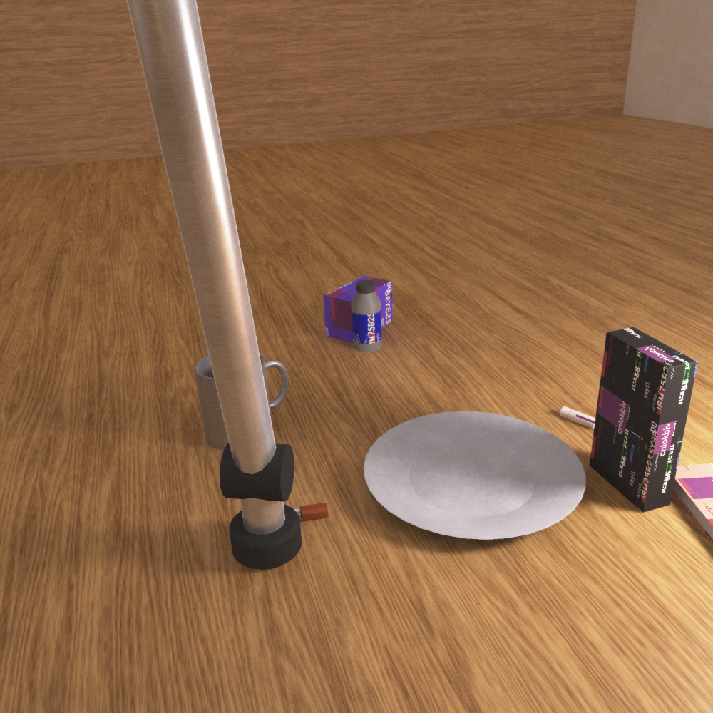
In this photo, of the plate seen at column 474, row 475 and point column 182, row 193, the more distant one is the plate seen at column 474, row 475.
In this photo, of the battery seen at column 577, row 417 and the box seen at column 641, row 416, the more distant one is the battery.
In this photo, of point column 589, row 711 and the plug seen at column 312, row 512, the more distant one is the plug seen at column 312, row 512.
